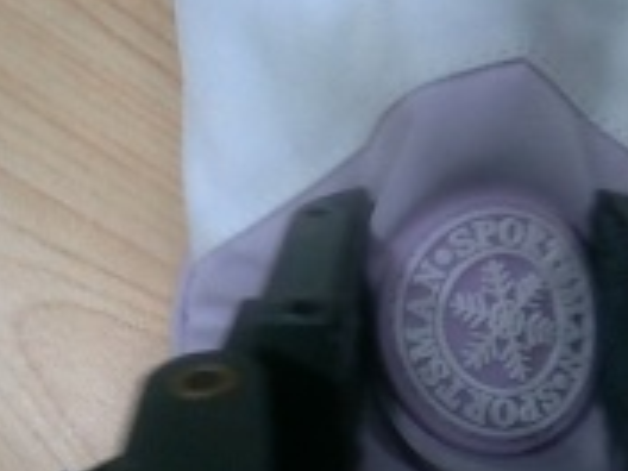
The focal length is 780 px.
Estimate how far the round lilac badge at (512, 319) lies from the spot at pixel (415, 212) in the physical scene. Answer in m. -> 0.017
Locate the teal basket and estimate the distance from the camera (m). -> No teal basket in this image.
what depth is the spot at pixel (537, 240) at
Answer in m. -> 0.088
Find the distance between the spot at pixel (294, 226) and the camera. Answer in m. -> 0.091
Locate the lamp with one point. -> Lamp not found.
